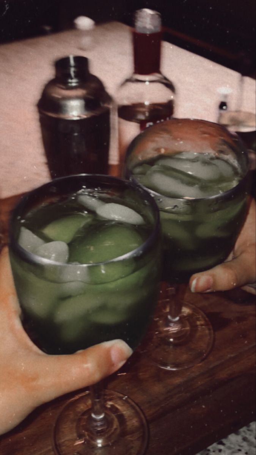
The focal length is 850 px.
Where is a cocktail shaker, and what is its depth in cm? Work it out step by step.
Location: (75, 120)
Edges: (72, 55), (78, 173)
Size in pixels = sqrt((78 - 72)**2 + (173 - 55)**2) = 118 px
Physical size ~ 12.9 cm
Distance from the camera = focal length * physical size / size in pixels = 850 * 12.9 / 118 = 92.9 cm
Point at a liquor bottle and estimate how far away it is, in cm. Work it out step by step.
Location: (144, 83)
Edges: (120, 163), (153, 11)
Size in pixels = sqrt((153 - 120)**2 + (163 - 11)**2) = 156 px
Physical size ~ 19.3 cm
Distance from the camera = focal length * physical size / size in pixels = 850 * 19.3 / 156 = 105.2 cm
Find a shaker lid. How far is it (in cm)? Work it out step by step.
Location: (73, 90)
Edges: (37, 105), (99, 79)
Size in pixels = sqrt((99 - 37)**2 + (105 - 79)**2) = 67 px
Physical size ~ 7.3 cm
Distance from the camera = focal length * physical size / size in pixels = 850 * 7.3 / 67 = 92.6 cm
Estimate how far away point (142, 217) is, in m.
0.682
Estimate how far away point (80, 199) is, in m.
0.702
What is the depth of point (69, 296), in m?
0.628
